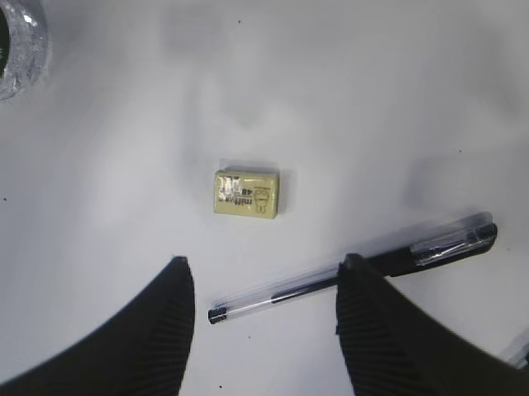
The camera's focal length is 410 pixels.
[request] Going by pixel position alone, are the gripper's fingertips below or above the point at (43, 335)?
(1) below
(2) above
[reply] (2)
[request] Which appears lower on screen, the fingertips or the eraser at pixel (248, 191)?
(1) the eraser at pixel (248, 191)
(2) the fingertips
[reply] (2)
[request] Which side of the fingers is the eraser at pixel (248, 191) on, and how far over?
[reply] left: 5 mm
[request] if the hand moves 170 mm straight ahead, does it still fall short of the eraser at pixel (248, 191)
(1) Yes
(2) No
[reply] (2)
